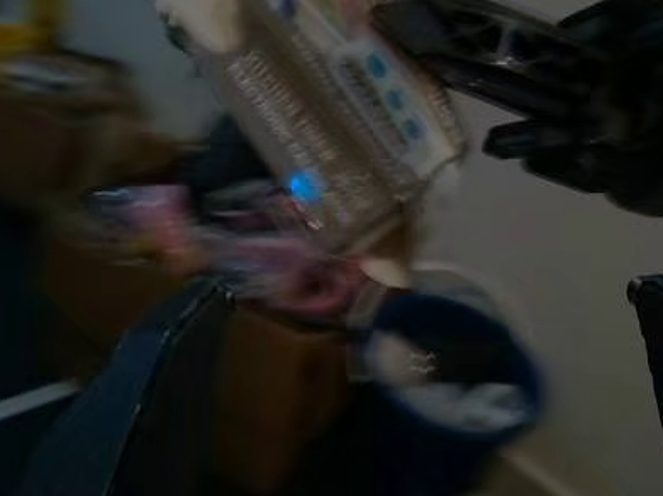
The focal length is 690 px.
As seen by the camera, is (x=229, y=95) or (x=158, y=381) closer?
(x=158, y=381)

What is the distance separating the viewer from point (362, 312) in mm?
1003

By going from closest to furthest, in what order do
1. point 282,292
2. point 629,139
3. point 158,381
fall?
1. point 158,381
2. point 629,139
3. point 282,292

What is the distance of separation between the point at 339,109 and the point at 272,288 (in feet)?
2.410

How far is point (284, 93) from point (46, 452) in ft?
0.598

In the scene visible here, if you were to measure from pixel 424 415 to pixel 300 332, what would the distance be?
0.208 m

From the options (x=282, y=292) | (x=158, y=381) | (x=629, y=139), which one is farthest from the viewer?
(x=282, y=292)

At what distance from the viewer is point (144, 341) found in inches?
3.42

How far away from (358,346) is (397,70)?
0.785 metres

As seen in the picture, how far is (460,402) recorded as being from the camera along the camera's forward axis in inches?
38.24

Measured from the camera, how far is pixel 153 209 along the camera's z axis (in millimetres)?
971

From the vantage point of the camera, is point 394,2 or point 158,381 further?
point 394,2

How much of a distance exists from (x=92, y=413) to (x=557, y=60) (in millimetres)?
165

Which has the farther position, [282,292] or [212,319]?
[282,292]

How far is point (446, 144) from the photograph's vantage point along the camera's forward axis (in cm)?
24.2

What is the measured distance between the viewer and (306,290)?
979 mm

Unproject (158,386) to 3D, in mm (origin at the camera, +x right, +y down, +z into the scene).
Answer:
(-19, 15, 78)

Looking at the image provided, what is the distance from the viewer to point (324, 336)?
940 mm

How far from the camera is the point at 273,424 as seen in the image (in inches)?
38.15

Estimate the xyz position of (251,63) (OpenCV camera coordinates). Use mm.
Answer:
(-28, -65, 239)

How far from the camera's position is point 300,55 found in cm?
23.6

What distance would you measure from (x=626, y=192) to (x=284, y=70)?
126mm

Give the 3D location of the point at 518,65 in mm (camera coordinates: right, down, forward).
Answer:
(58, -57, 207)
